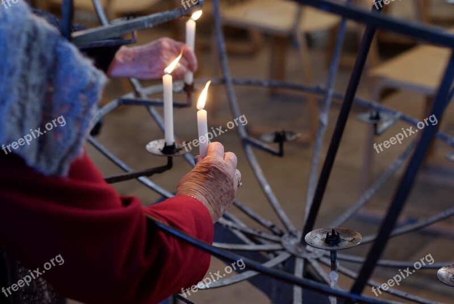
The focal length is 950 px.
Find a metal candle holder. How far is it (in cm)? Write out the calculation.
Position in the image: (333, 241)
Endpoints: (306, 241), (360, 241)
Apparent span = 360 - 306 = 54 px
Real span ≈ 7.5 cm
Depth = focal length * real span / apparent span = 950 * 7.5 / 54 = 131.9 cm
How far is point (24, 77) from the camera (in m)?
1.12
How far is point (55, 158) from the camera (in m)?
1.15
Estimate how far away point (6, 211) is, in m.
1.19
